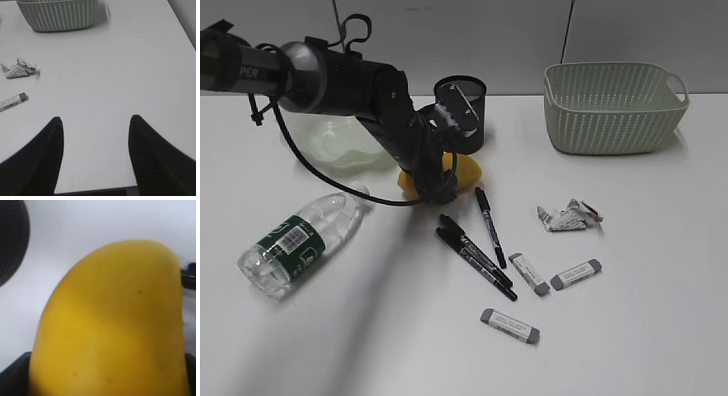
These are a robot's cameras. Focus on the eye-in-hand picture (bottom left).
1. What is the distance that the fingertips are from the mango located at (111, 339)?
It's 4.9 centimeters.
